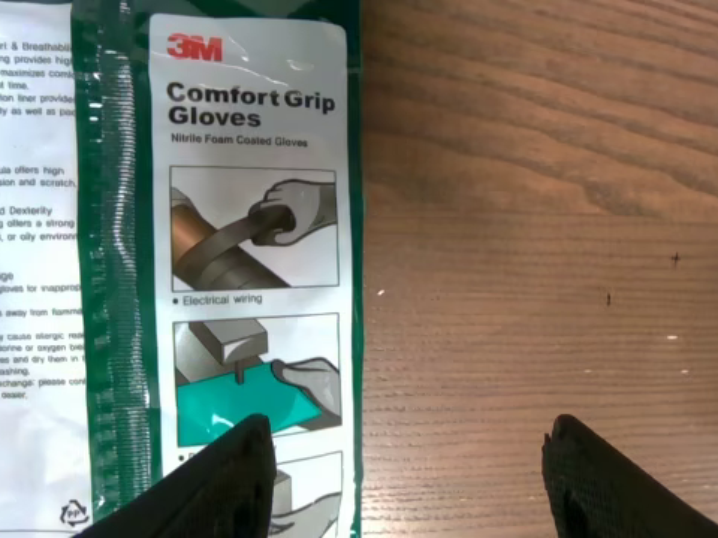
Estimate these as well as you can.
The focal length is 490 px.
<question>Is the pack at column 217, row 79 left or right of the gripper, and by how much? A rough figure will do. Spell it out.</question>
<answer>Left by fifty-nine millimetres</answer>
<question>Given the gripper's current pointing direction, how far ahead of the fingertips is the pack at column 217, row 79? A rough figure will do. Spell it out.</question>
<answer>Eighty-nine millimetres</answer>
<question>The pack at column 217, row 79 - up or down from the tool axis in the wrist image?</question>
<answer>Up</answer>
